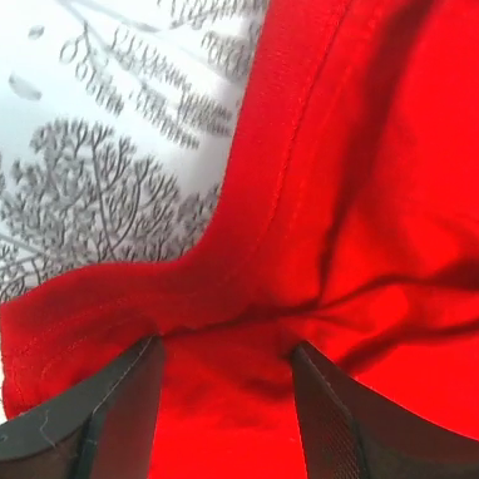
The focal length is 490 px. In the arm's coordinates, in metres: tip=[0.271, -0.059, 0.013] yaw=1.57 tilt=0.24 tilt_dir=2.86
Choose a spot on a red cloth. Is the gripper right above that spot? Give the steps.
Red cloth: at (425, 217)
Spot straight below the gripper: (222, 350)
Error right in the image ≈ 0.049 m
Error up in the image ≈ 0.047 m
Image right, in the arm's axes = (cos(yaw), sin(yaw)) = (cos(1.57), sin(1.57)) = (0.001, 1.000)
Image up, in the arm's axes = (-sin(yaw), cos(yaw)) = (-1.000, 0.001)
Move = error right · image right + error up · image up = 0.049 · (0.001, 1.000) + 0.047 · (-1.000, 0.001) = (-0.047, 0.049) m
Target = tip + move = (0.271, -0.059) + (-0.047, 0.049) = (0.224, -0.010) m
Distance to move = √((-0.047)² + 0.049²) = 0.068 m
Lined up (within 0.02 m)? 0.068 ≥ 0.02, so no
